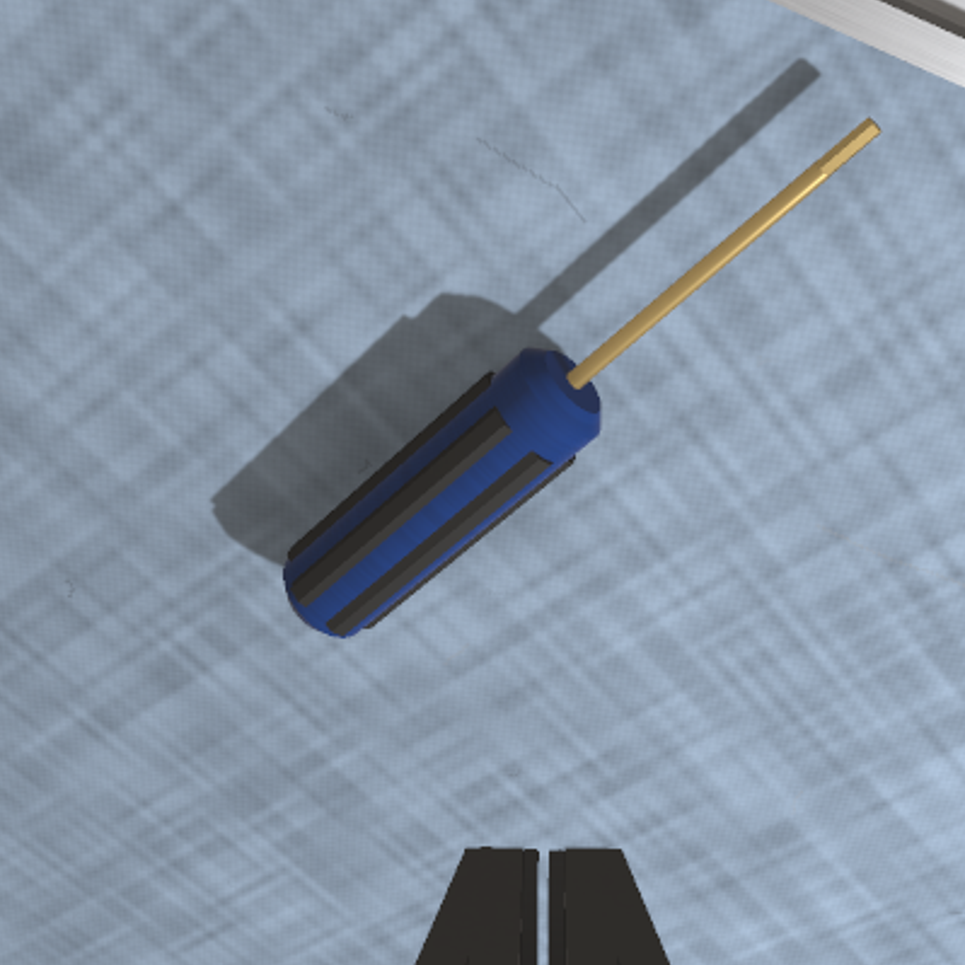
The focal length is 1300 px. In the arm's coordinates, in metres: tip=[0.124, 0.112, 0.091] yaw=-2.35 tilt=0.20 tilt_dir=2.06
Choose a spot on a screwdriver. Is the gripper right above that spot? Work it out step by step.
Screwdriver: at (487, 453)
Spot straight below the gripper: (598, 224)
Offset right in the image ≈ -0.016 m
Offset up in the image ≈ -0.033 m
Image right, in the arm's axes = (cos(yaw), sin(yaw)) = (cos(-2.35), sin(-2.35)) = (-0.703, -0.711)
Image up, in the arm's axes = (-sin(yaw), cos(yaw)) = (0.711, -0.703)
Move = offset right × image right + offset up × image up = -0.016 × (-0.703, -0.711) + (-0.033) × (0.711, -0.703) = (-0.012, 0.035) m
Goal = tip + move = (0.124, 0.112) + (-0.012, 0.035) = (0.112, 0.147) m
Length of the move = √((-0.012)² + 0.035²) = 0.037 m
Lined up (within 0.02 m)? 0.037 ≥ 0.02, so no
